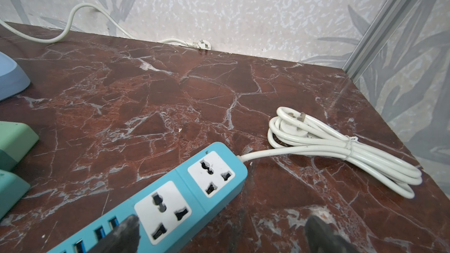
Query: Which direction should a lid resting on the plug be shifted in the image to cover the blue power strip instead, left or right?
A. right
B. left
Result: B.
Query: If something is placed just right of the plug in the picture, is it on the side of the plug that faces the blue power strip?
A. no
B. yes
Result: A.
